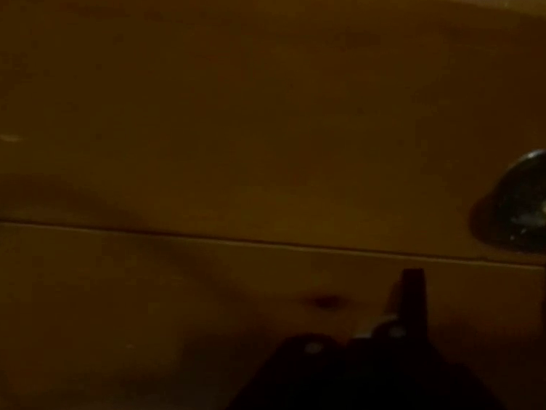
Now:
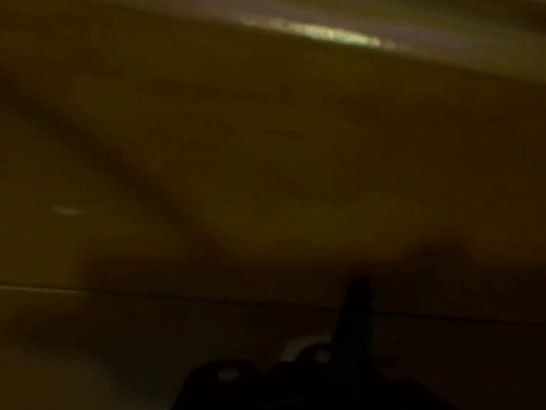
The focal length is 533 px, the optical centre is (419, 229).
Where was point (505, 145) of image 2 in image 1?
[404, 63]
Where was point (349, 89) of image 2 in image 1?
[250, 8]
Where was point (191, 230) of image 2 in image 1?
[125, 157]
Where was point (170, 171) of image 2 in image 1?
[99, 96]
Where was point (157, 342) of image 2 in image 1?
[107, 278]
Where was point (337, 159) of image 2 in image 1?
[249, 80]
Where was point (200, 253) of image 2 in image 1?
[136, 181]
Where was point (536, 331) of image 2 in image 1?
[469, 265]
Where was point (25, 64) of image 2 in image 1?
out of view
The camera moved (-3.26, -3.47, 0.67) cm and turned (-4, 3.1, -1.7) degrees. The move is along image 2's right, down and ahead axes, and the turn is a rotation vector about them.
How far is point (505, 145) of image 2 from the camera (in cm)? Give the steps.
Same point in image 1: (404, 63)
Lens distortion: small
Without the rotation = (404, 63) rotated by (4, -3.1, 1.7) degrees = (380, 20)
Disparity in x = 380 - 505 = -125 px
Pixels from centre = 380 - 419 = -39 px
Depth = (focal length * move right - pixels from centre * move ahead) / disparity = (533 * (-3.26) - (-39) * 0.67) / (-125) = (-1737.58 - (-26.13)) / (-125) = -1711.45 / (-125) = 13.7 cm
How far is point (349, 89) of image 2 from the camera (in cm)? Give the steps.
Same point in image 1: (250, 8)
Lens distortion: small
Without the rotation = (250, 8) rotated by (4, -3.1, 1.7) degrees = (219, -47)
Disparity in y = -47 - 89 = -136 px
Pixels from centre = -47 - 229 = -276 px
Depth = (focal length * move down - pixels from centre * move ahead) / disparity = (533 * (-3.47) - (-276) * 0.67) / (-136) = (-1849.51 - (-184.92)) / (-136) = -1664.59 / (-136) = 12.2 cm
